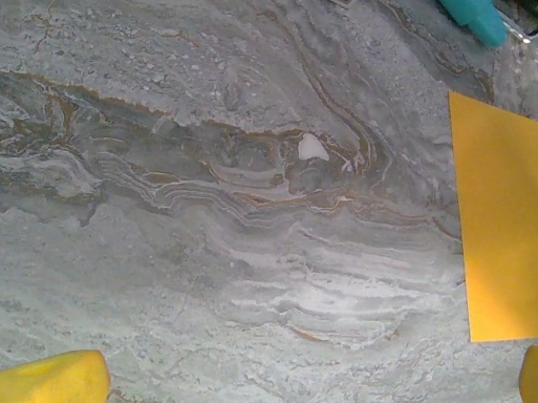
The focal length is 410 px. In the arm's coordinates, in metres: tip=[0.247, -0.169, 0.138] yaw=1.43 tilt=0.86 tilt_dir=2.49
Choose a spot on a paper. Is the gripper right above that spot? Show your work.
Paper: pixel (530, 216)
Going straight down, the gripper lands at: (186, 350)
Error right in the image ~ 0.284 m
Error up in the image ~ 0.105 m
Image right, in the arm's axes = (cos(yaw), sin(yaw)) = (cos(1.43), sin(1.43)) = (0.140, 0.990)
Image up, in the arm's axes = (-sin(yaw), cos(yaw)) = (-0.990, 0.140)
Move = error right * image right + error up * image up = 0.284 * (0.140, 0.990) + 0.105 * (-0.990, 0.140) = (-0.064, 0.296) m
Target = tip + move = (0.247, -0.169) + (-0.064, 0.296) = (0.183, 0.127) m
Length of the move = sqrt((-0.064)**2 + 0.296**2) = 0.303 m
Lined up (within 0.02 m)? 0.303 >= 0.02, so no
